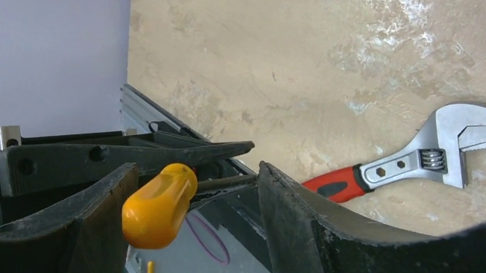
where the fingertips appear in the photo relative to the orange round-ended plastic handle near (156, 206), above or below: Above.
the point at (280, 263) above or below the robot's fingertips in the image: Below.
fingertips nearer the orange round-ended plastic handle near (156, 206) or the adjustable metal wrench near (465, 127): The orange round-ended plastic handle.
